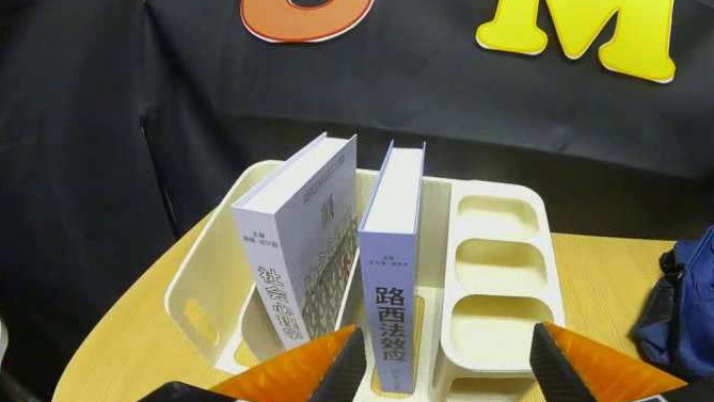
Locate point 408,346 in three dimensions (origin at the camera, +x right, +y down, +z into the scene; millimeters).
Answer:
(29, 115, 213)

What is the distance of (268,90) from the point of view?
20.91 inches

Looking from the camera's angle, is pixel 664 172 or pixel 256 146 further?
pixel 256 146

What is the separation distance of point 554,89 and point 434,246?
1.013 feet

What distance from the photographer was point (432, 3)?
39.8 cm

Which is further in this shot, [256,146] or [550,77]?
[256,146]

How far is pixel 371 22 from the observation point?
43.7cm

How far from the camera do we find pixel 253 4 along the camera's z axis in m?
0.469

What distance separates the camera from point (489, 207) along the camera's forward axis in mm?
302

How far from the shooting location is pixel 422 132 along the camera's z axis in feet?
1.603

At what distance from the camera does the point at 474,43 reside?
1.330ft

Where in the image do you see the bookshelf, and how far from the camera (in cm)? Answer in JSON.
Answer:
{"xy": [497, 284], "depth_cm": 23.2}

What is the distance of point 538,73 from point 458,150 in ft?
0.591

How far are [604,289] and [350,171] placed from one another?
396 millimetres

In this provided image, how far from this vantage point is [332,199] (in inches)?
10.43

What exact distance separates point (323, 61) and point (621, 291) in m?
0.599

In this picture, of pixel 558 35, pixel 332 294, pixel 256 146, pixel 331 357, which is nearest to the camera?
pixel 331 357

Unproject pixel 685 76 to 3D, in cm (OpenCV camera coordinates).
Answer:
(48.2, -22.5, 29.3)
